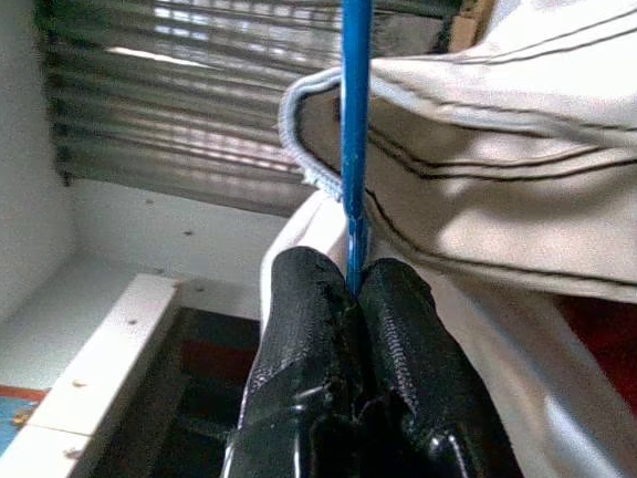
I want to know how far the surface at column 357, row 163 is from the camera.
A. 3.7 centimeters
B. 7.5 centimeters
B
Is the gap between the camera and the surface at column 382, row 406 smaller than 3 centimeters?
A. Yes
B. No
B
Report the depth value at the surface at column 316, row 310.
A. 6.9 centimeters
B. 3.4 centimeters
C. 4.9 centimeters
A
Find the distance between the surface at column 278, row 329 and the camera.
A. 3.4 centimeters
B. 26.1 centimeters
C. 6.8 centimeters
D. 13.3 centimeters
C
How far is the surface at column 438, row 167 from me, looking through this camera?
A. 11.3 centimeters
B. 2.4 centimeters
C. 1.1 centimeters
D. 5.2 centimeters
A
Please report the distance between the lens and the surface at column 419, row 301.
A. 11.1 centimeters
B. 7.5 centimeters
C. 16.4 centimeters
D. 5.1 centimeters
B
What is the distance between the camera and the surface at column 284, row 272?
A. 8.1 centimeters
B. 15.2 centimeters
A
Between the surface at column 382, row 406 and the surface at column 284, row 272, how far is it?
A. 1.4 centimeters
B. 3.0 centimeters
B
